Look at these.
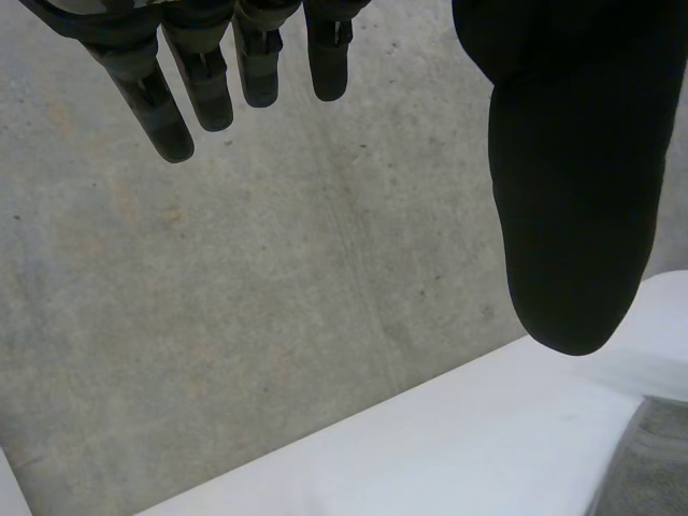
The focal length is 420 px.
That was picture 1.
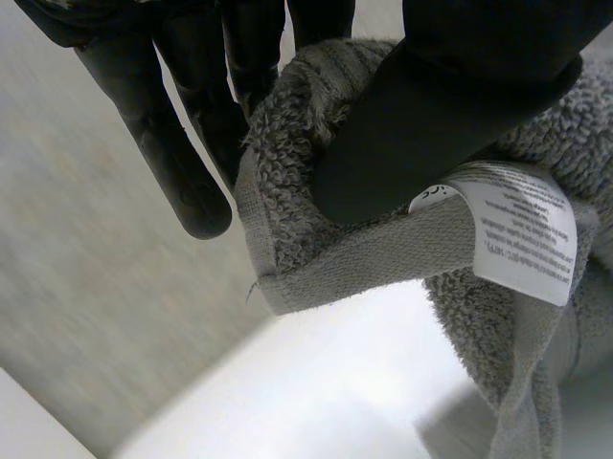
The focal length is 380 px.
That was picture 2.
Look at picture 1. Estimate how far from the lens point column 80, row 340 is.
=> About 61.3 centimeters from the camera.
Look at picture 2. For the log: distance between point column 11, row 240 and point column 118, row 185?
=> Roughly 18.1 centimeters in a straight line.
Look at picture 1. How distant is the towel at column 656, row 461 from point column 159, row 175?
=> Just about 69.8 centimeters.
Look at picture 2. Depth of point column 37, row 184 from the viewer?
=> 59.9 centimeters or so.
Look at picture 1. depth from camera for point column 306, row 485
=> Approximately 59.7 centimeters.
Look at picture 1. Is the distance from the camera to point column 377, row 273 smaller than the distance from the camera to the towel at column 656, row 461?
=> No.
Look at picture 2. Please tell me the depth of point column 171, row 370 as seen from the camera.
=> Depth: 68.7 centimeters.
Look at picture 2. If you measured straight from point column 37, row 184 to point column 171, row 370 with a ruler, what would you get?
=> About 39.0 centimeters.
